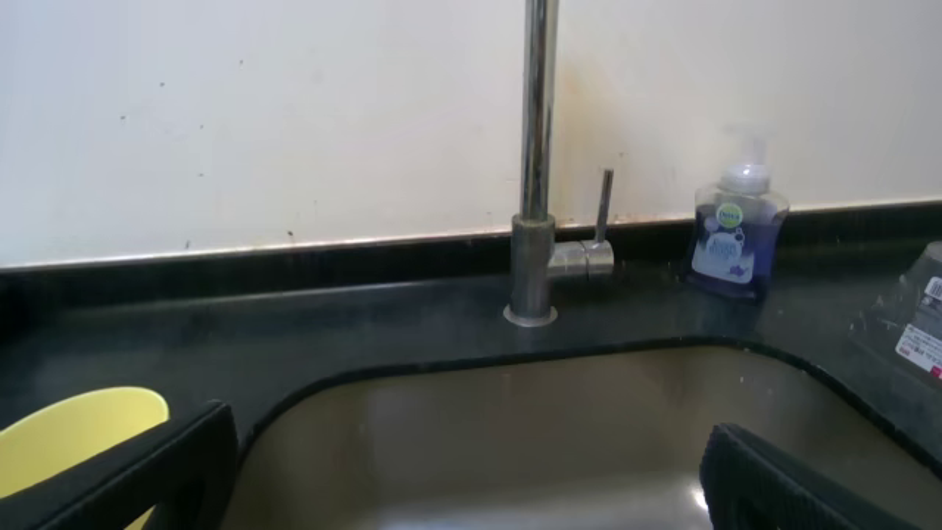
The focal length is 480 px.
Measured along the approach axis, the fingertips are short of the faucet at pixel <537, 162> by 262 mm.
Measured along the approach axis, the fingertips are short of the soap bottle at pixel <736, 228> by 279 mm.
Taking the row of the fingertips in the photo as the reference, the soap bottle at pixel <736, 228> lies above it.
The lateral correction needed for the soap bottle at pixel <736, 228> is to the right.
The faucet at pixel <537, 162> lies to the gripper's right.
